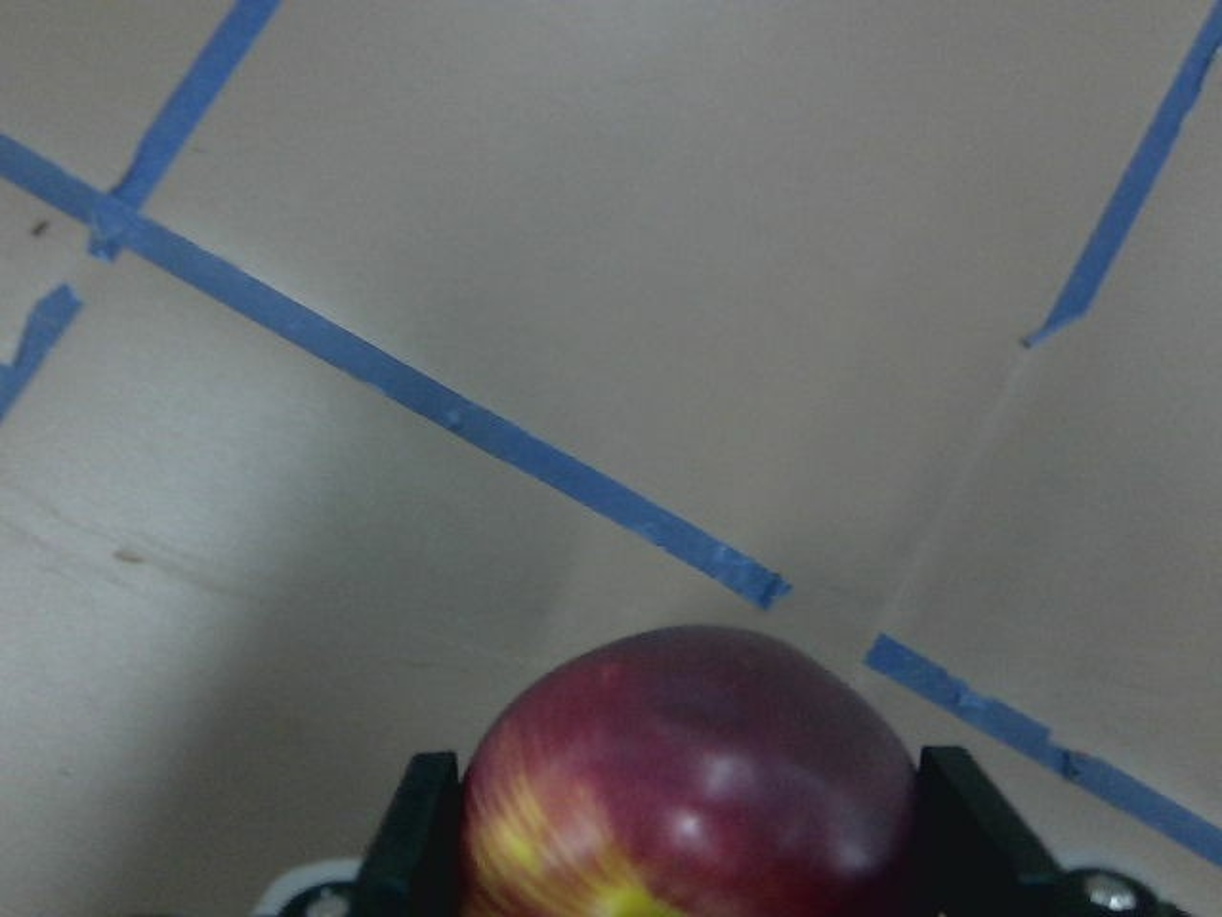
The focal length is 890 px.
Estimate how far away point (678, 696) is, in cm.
14.3
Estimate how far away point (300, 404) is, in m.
0.23
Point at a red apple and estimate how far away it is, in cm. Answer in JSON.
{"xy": [690, 772], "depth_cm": 13.6}
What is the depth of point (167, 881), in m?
0.22
